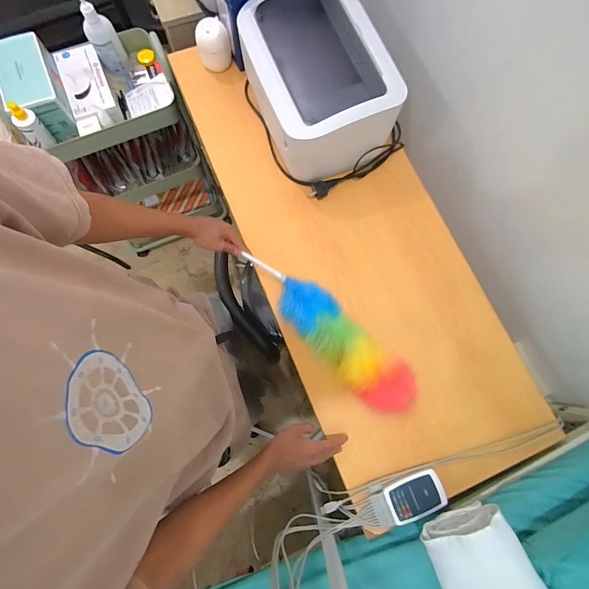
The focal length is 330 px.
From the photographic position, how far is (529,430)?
25.44 inches

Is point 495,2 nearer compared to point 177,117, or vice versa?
point 495,2

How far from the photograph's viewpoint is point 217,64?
0.80 meters

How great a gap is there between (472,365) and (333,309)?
29.8 cm

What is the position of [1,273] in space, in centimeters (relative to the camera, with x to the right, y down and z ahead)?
(-18.9, -1.4, 21.3)

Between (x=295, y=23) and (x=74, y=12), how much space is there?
4.779ft

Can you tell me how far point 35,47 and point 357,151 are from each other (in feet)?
2.65

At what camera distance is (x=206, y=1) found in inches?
33.68

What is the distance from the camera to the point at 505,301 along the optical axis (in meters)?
0.91

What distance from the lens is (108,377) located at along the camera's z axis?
0.937 ft

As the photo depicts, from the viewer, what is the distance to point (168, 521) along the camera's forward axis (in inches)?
15.43

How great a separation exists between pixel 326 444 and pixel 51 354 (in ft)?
1.56

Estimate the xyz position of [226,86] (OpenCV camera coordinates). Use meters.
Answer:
(-0.166, -0.510, 0.808)

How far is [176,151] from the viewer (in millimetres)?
1135

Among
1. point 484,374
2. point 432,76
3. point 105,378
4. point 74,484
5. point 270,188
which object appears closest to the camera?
point 74,484

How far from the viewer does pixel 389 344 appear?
0.68 m

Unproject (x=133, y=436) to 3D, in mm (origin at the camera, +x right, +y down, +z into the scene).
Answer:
(-132, 117, 271)

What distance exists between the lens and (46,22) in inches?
58.49

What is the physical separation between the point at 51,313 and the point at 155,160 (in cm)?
102.4

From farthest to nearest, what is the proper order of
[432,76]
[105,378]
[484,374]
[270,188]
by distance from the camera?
[432,76] > [270,188] > [484,374] > [105,378]

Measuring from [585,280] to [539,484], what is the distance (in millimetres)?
493

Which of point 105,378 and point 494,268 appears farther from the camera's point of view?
point 494,268

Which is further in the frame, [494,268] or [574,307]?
[494,268]
